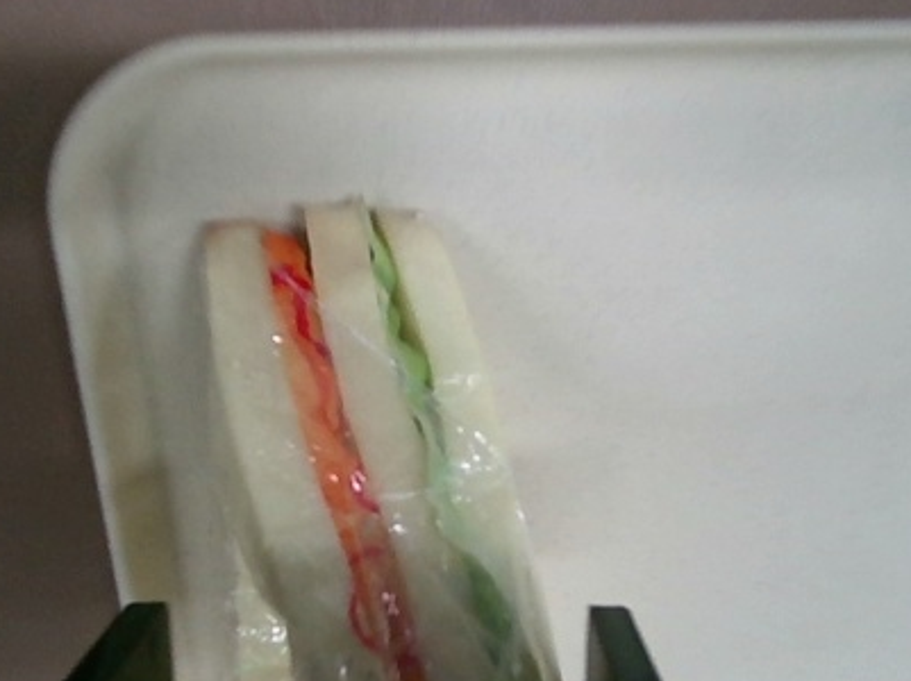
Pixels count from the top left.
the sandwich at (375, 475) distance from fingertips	1.2 inches
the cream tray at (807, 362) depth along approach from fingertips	2.6 inches
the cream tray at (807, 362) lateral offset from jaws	4.1 inches to the right
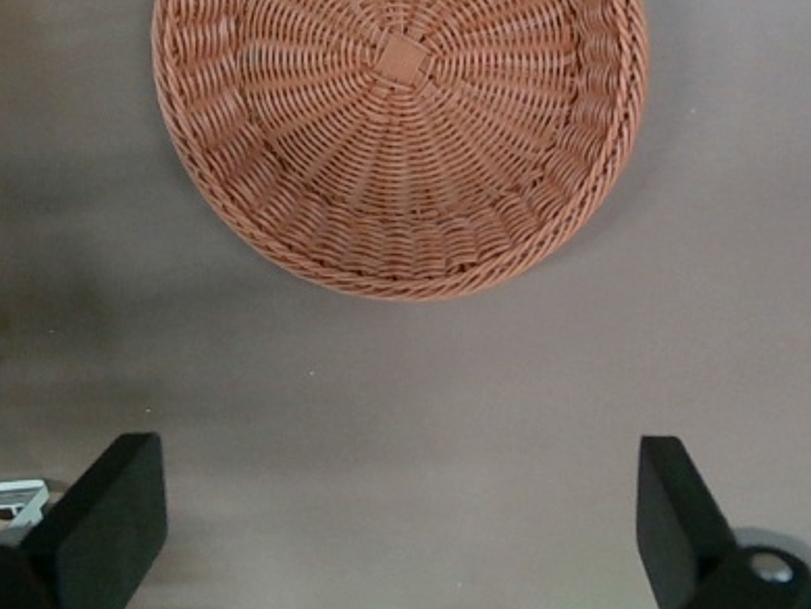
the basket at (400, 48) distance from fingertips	14.8 inches
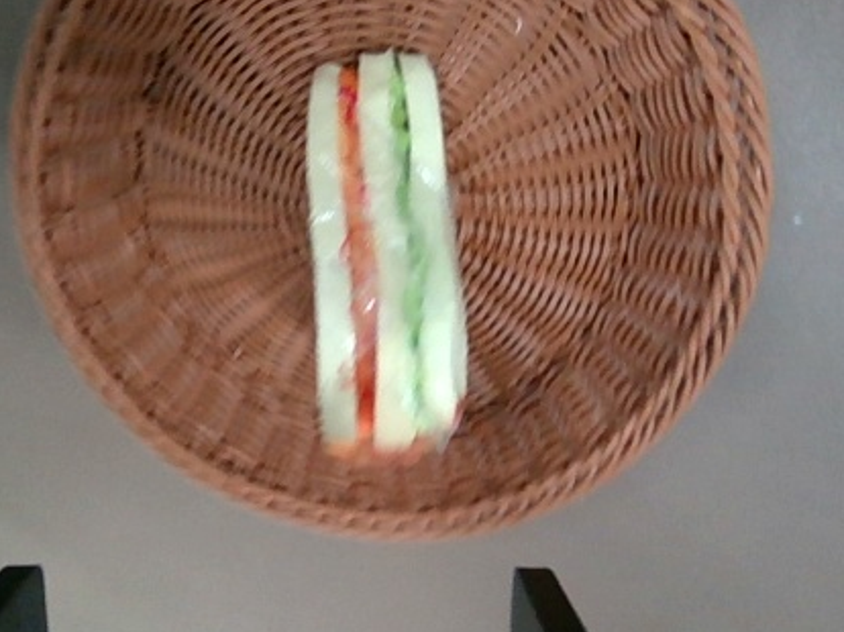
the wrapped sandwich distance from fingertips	5.5 inches
